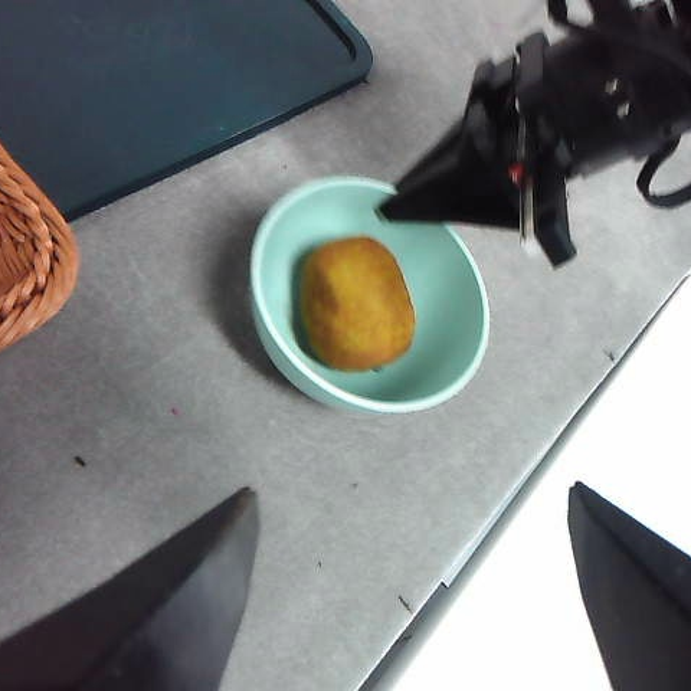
(1) In this wrist-cam shot, should you move up or down to point straight at the bowl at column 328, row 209?
Solution: up
(2) How much do the fingers need to go left or right to get in line with the bowl? Roughly is fine.
Solution: 5 centimetres left
(3) I need the approach-axis distance from the fingertips to the bowl. Roughly is fine.
Solution: about 24 centimetres
